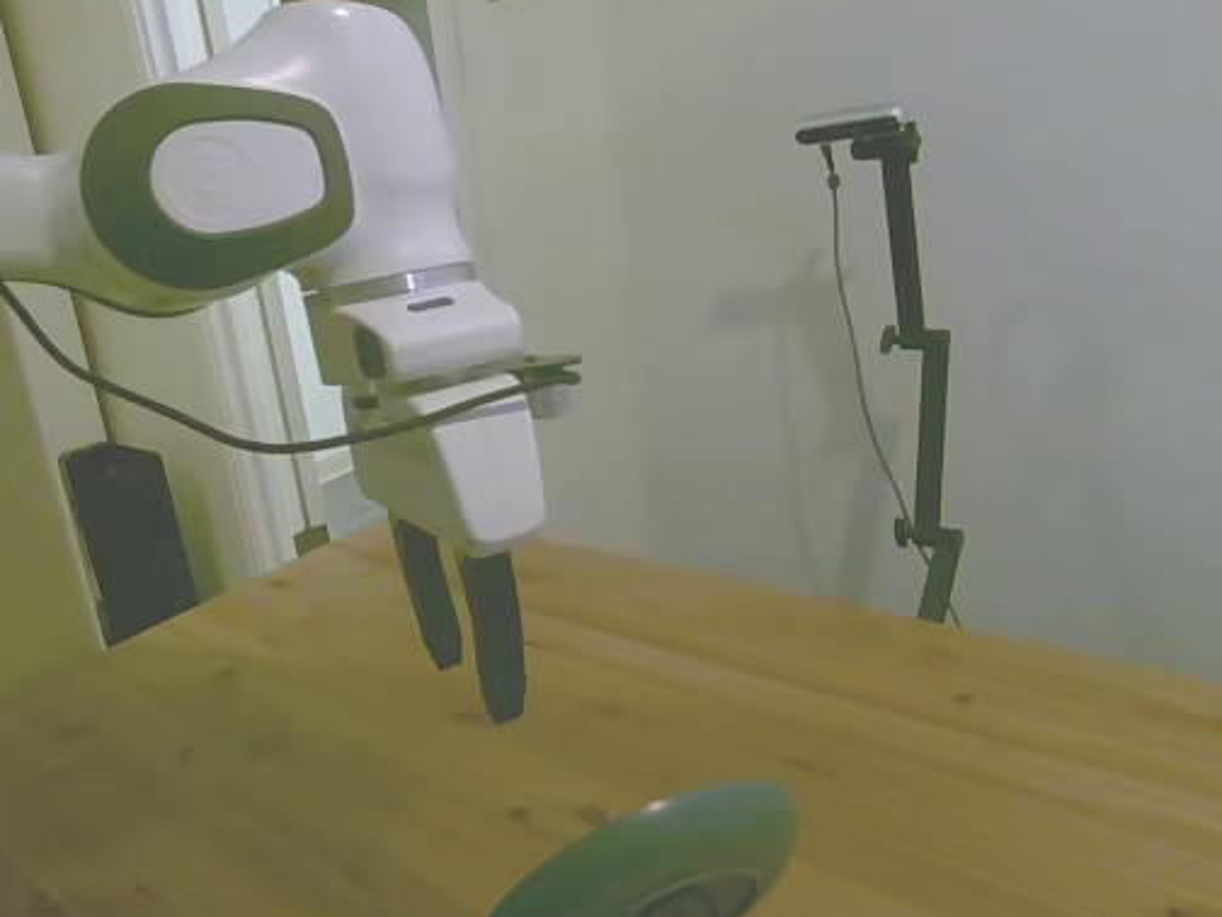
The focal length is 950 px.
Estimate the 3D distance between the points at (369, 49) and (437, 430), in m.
0.179
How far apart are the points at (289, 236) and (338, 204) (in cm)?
2.6
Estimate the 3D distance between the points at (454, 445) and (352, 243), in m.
0.109
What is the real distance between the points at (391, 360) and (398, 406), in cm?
3.0
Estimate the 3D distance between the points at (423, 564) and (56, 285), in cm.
24.1
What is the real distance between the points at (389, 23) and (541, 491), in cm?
22.9
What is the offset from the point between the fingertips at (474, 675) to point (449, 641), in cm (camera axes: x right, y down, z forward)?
-1.7, -0.9, 3.6
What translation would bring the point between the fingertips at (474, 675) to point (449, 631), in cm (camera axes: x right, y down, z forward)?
-1.7, -1.5, 3.6
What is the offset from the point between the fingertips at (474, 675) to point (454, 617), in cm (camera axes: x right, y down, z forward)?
-1.4, -2.3, 3.6
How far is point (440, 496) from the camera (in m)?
0.433
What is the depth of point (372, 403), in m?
0.468
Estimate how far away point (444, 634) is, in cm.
55.0
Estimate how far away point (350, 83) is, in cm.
43.0
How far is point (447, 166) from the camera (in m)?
0.460
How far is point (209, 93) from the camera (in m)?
0.391
